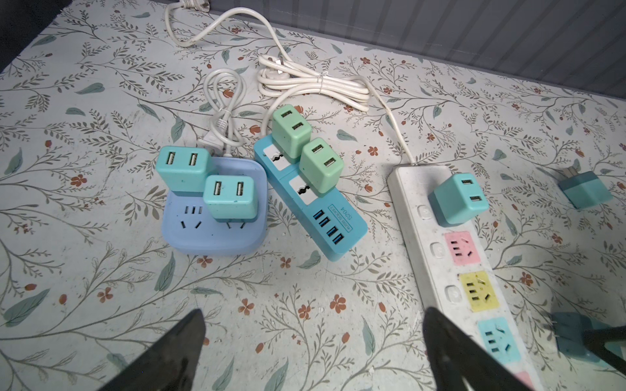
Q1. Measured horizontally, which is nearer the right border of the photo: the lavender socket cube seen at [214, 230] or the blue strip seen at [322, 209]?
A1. the blue strip

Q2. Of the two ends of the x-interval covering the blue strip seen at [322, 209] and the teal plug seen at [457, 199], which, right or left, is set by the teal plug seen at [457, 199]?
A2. right

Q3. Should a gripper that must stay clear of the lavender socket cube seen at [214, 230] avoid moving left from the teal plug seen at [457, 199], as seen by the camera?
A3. yes

